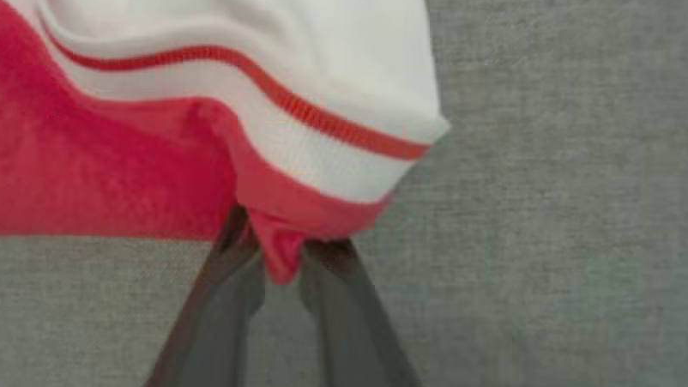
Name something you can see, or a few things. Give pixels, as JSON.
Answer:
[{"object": "striped sleeve band", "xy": [316, 141]}]

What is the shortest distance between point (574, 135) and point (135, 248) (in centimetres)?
10.3

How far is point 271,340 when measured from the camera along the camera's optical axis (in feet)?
0.33

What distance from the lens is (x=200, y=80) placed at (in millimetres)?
76

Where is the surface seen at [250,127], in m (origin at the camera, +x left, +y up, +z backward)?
(0.016, 0.011, -0.071)

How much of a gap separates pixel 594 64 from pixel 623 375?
7.1 cm

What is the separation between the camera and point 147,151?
0.296 ft

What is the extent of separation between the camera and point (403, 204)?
0.328ft

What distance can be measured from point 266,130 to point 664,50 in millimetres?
92

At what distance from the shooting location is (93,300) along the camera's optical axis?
0.317 feet

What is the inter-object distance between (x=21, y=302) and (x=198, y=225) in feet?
0.17

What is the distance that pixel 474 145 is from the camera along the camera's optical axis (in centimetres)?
10.0

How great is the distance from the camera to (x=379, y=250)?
3.98 inches

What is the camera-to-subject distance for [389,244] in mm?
101

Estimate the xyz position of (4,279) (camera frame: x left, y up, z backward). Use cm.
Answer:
(8.4, -2.2, -9.4)
